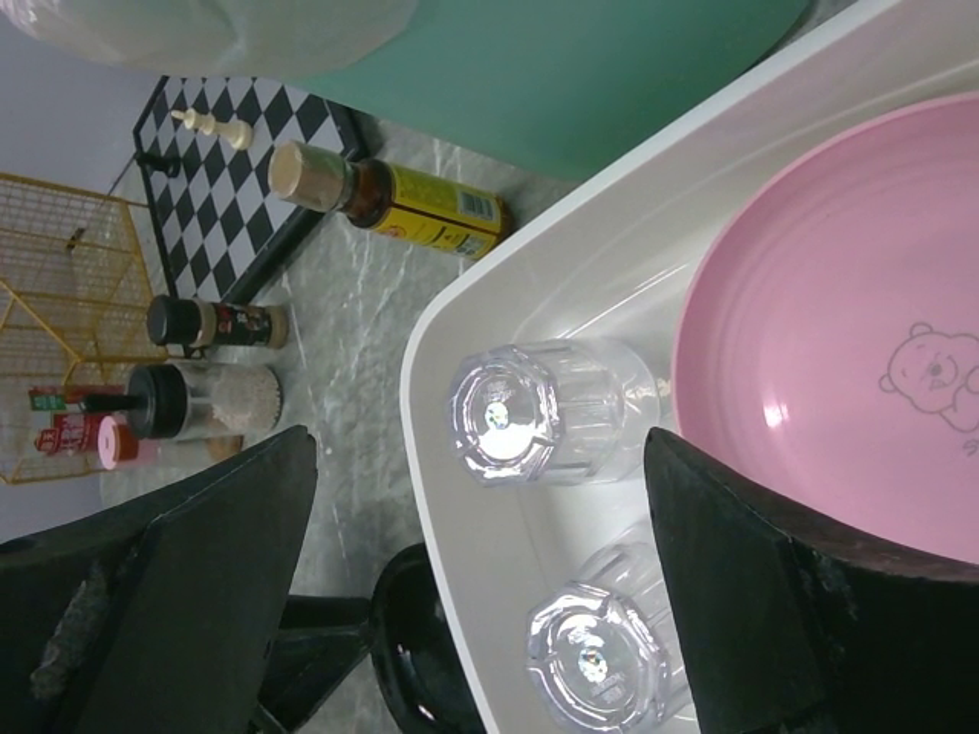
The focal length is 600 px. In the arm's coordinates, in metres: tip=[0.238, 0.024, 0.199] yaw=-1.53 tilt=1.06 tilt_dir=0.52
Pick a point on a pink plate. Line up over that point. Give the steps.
Pink plate: at (828, 360)
Where the gripper would land: (713, 408)
Offset right in the picture ≈ 0.043 m
Offset up in the picture ≈ 0.021 m
Picture right, in the arm's axes = (cos(yaw), sin(yaw)) = (cos(-1.53), sin(-1.53)) = (0.041, -0.999)
Picture up, in the arm's axes = (-sin(yaw), cos(yaw)) = (0.999, 0.041)
Move = offset right * picture right + offset up * picture up = 0.043 * (0.041, -0.999) + 0.021 * (0.999, 0.041) = (0.023, -0.042) m
New position = tip + move = (0.238, 0.024) + (0.023, -0.042) = (0.261, -0.018) m
Length of the move = sqrt(0.023^2 + (-0.042)^2) = 0.048 m
Already lined up (within 0.02 m)? 0.048 >= 0.02, so no
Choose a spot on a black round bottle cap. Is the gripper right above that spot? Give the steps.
Black round bottle cap: at (172, 317)
Where the gripper would land: (713, 408)
Offset right in the picture ≈ -0.392 m
Offset up in the picture ≈ 0.058 m
Picture right, in the arm's axes = (cos(yaw), sin(yaw)) = (cos(-1.53), sin(-1.53)) = (0.041, -0.999)
Picture up, in the arm's axes = (-sin(yaw), cos(yaw)) = (0.999, 0.041)
Move = offset right * picture right + offset up * picture up = -0.392 * (0.041, -0.999) + 0.058 * (0.999, 0.041) = (0.042, 0.394) m
New position = tip + move = (0.238, 0.024) + (0.042, 0.394) = (0.280, 0.418) m
Length of the move = sqrt(0.042^2 + 0.394^2) = 0.396 m
Lined up (within 0.02 m)? 0.396 >= 0.02, so no
